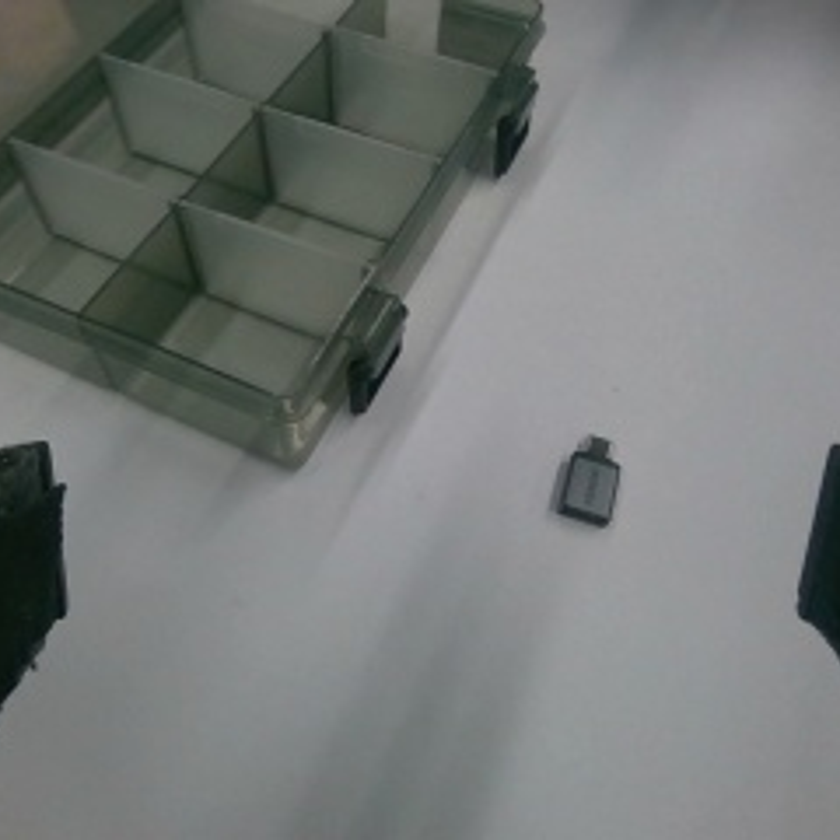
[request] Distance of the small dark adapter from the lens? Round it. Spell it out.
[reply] twenty-two centimetres
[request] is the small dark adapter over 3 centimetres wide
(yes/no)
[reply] no
